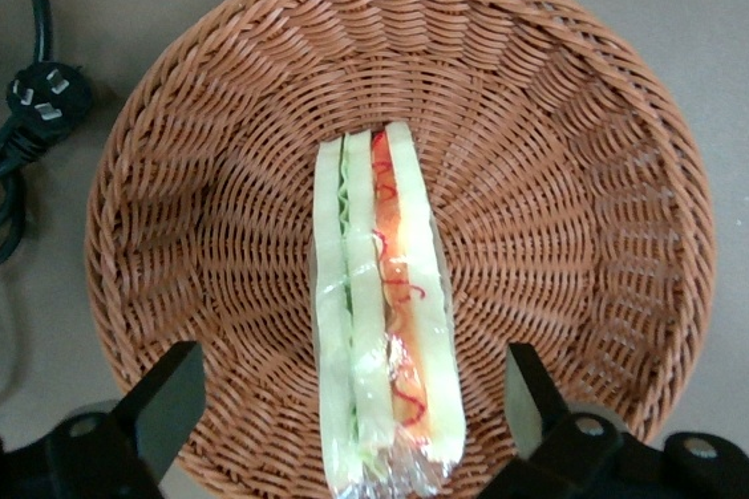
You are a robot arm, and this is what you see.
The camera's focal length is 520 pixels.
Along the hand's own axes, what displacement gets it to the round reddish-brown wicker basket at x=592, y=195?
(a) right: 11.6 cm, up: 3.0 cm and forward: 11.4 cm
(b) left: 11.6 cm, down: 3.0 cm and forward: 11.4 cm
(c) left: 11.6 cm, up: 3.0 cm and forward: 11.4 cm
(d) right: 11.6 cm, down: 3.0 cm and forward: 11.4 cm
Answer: a
